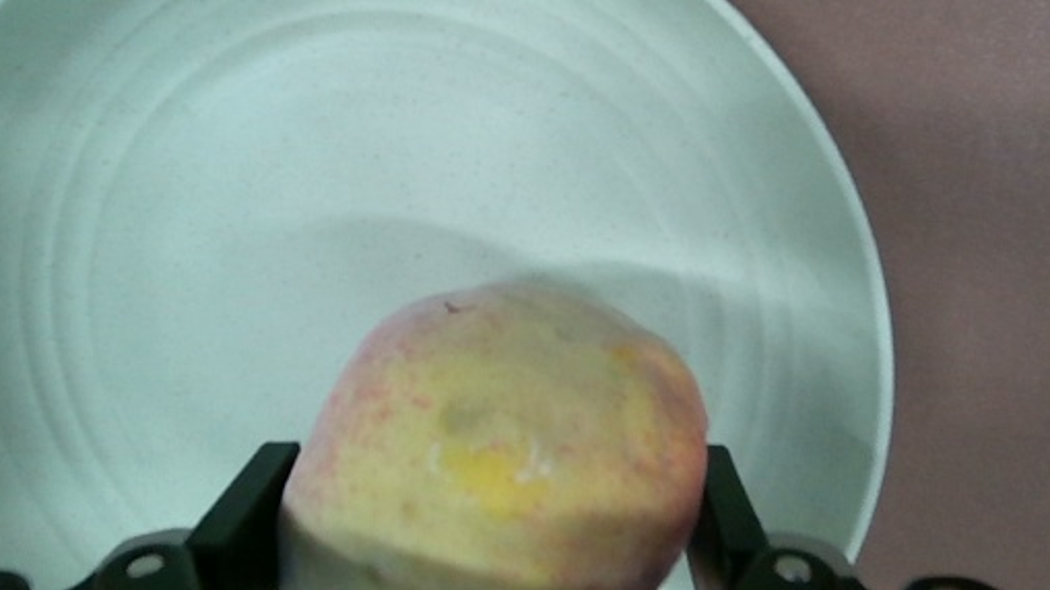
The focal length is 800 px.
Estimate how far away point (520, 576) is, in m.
0.120
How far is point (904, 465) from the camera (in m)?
0.195
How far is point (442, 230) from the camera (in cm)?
19.2
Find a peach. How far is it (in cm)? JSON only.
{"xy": [494, 492], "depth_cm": 12.2}
